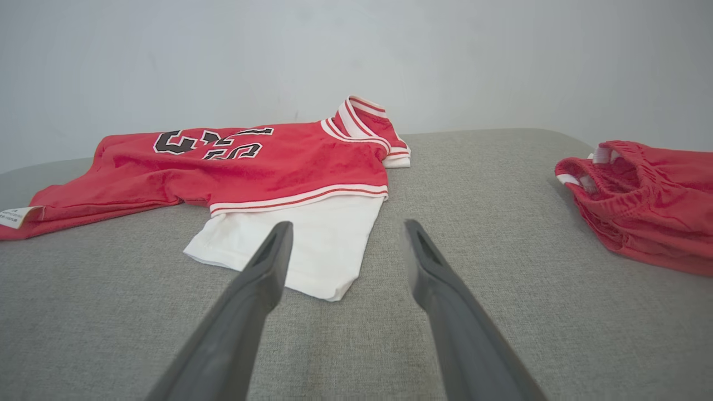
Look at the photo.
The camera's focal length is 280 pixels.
In this photo, of the jersey at 251,161 and the white sleeve at 301,250, the one closer to the camera is the white sleeve.
The estimated depth of the surface at 283,255 from the camera is 0.10 m.
Comparing how far the surface at 631,386 and the surface at 517,122 are from the camera, the farther is the surface at 517,122.
Of the surface at 122,127 and the surface at 145,151, the camera is closer to the surface at 145,151.
The distance of the white sleeve at 301,250 from the jersey at 251,161 is about 0.13 m.
Measured from the camera, the surface at 360,37 is 0.50 m away.
The surface at 370,115 sits 0.36 m from the camera.
